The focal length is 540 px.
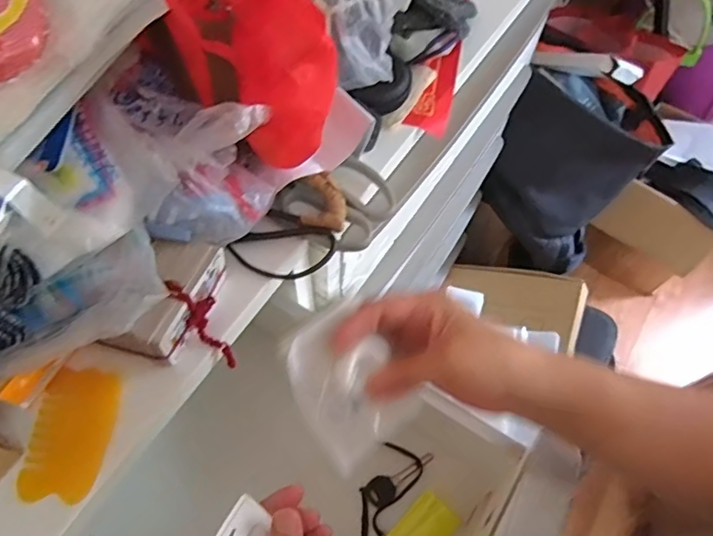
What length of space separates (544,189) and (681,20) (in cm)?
61.1

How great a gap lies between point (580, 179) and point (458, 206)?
24.6 cm

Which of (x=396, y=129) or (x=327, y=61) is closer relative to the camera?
(x=327, y=61)

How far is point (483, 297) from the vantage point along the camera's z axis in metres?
1.138

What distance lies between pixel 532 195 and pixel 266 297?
822mm

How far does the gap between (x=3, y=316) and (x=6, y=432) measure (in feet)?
0.425

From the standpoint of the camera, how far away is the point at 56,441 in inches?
15.20

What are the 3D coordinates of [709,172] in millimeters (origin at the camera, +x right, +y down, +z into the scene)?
(849, -227, 1301)

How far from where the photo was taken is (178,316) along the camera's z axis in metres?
0.380

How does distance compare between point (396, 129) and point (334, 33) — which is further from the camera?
point (396, 129)

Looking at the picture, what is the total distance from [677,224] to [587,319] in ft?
1.128

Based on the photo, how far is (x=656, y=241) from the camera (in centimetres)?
129.2

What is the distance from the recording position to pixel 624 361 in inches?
57.76

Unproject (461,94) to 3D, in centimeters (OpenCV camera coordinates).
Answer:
(15.3, -25.2, 79.3)

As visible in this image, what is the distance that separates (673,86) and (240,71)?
4.500 feet

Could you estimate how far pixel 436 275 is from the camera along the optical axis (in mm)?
1202

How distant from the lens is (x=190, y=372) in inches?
16.26

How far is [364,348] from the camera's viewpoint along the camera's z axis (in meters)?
0.350

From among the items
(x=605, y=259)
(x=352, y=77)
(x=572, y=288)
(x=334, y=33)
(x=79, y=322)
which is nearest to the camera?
(x=79, y=322)

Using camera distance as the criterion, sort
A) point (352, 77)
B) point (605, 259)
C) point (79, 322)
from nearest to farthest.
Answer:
1. point (79, 322)
2. point (352, 77)
3. point (605, 259)

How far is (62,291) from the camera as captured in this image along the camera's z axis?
343 mm

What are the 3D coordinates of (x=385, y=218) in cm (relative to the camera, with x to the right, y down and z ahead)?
(2.6, -4.3, 48.2)

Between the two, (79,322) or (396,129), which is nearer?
(79,322)
